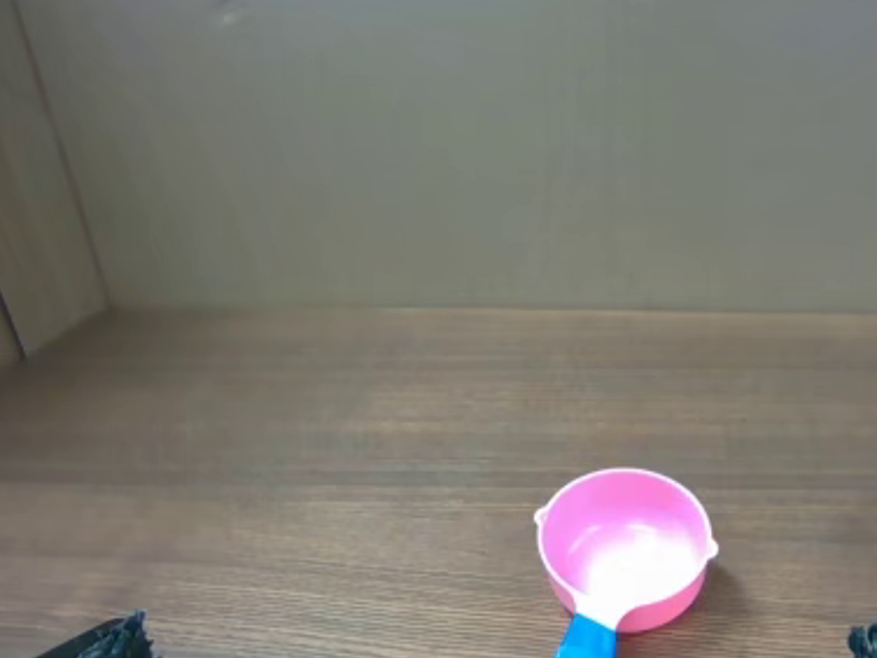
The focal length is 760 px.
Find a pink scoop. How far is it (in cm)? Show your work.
Pixel: (628, 547)
Edge pixels: (592, 474), (666, 622)
Size in the image = √((666 - 592)² + (622 - 474)²) = 165 px
True size ≈ 7.5 cm
Depth = focal length × true size / size in the image = 760 × 7.5 / 165 = 34.5 cm
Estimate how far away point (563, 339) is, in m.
0.576
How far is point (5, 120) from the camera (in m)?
0.580
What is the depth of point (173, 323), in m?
0.645
